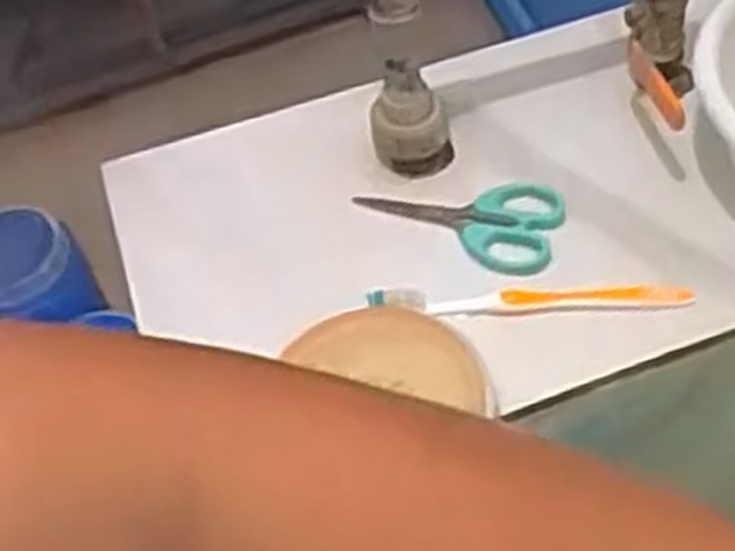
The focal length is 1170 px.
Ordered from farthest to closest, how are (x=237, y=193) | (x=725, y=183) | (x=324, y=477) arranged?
(x=237, y=193)
(x=725, y=183)
(x=324, y=477)

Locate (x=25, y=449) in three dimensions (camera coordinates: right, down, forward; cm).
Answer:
(-7.6, 3.9, 27.3)

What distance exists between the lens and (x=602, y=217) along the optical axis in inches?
26.60

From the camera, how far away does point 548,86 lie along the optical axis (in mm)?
740

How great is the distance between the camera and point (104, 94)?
6.611 ft

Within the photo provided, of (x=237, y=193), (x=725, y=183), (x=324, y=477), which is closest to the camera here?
(x=324, y=477)

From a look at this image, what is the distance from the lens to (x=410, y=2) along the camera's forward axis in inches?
24.29

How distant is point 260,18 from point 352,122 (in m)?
1.294

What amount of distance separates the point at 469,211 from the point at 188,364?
381mm

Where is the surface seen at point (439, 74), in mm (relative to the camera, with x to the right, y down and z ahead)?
(48, -132, 761)

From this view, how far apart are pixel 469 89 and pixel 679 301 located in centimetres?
21.5

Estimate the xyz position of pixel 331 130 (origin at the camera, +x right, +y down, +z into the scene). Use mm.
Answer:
(-22, -92, 741)

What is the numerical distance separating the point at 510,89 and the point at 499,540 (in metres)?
0.490

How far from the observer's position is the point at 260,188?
74.9cm

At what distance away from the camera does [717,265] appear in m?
0.645

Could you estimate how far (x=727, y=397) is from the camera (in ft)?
2.280

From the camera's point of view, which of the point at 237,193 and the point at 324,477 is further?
the point at 237,193

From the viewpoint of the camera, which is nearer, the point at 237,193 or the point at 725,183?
the point at 725,183

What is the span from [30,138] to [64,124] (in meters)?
0.063

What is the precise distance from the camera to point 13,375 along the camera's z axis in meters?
0.283

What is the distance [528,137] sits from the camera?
73.2cm

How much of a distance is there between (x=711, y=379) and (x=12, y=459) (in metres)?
0.491
